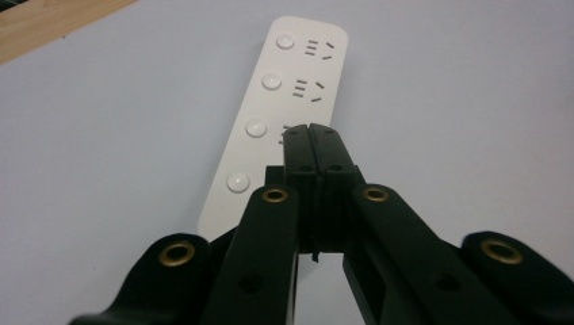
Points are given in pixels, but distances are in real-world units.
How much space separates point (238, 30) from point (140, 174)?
17.0cm

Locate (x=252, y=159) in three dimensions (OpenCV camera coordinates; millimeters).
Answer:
(-24, -3, 204)

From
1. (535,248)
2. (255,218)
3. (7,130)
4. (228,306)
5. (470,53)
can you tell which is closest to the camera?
(228,306)

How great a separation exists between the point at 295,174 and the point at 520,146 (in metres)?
0.250

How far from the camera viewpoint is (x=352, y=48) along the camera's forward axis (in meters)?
0.288

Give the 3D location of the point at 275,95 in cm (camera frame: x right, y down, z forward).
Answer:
(-0.9, -5.2, 22.6)

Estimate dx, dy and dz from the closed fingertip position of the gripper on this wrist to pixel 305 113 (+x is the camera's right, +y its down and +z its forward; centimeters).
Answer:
(0.4, -3.9, 10.8)

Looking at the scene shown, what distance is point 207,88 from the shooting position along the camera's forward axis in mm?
266

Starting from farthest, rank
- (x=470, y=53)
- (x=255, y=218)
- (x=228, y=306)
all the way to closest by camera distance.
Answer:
(x=470, y=53), (x=255, y=218), (x=228, y=306)

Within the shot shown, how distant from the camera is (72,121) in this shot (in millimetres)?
250

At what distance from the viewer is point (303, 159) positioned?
0.097m

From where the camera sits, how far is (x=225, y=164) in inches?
7.97

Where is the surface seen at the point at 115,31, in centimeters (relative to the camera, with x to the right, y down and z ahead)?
(-17.3, -13.2, 29.4)

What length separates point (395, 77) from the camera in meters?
0.274

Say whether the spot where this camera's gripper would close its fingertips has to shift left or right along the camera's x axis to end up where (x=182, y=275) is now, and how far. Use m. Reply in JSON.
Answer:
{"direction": "left", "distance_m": 0.030}

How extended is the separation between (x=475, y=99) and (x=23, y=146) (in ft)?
1.284

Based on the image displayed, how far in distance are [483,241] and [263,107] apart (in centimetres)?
17.9

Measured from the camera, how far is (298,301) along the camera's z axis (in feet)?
0.641

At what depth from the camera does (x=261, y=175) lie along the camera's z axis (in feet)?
0.653

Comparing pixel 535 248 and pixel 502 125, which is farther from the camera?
pixel 502 125

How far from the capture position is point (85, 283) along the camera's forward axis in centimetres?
19.8

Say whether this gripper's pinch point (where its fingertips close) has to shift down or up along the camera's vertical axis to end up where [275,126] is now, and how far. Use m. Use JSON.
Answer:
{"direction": "up", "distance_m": 0.028}

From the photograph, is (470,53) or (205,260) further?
(470,53)

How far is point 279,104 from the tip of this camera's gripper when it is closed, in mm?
121

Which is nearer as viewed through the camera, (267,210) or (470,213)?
(267,210)

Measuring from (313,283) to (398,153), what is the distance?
12.4cm

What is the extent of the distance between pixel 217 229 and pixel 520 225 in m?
0.221
